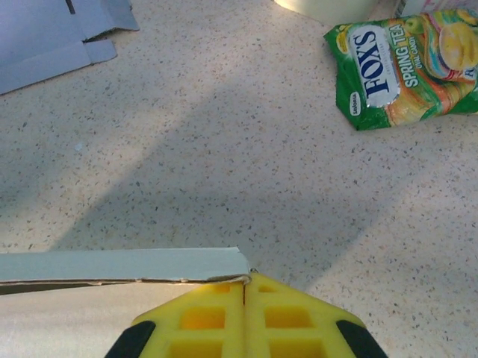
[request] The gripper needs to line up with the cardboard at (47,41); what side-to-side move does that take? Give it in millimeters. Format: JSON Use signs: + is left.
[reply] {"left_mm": 209}
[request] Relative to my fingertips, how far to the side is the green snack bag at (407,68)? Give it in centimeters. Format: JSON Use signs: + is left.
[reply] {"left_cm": -15.2}
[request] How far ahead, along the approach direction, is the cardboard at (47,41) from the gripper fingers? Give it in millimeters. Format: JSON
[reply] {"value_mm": 275}
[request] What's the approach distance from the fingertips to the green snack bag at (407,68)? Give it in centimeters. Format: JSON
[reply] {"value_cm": 21.8}
